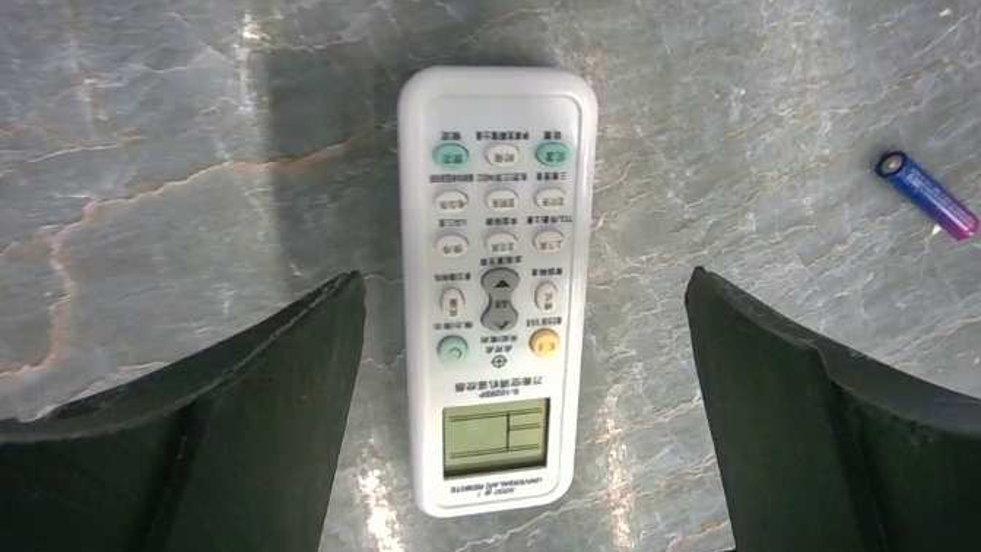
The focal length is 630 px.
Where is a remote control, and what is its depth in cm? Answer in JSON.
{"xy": [497, 124], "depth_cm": 15.1}
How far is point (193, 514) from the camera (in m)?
0.07
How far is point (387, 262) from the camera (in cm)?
17.9
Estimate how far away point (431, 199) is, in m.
0.15
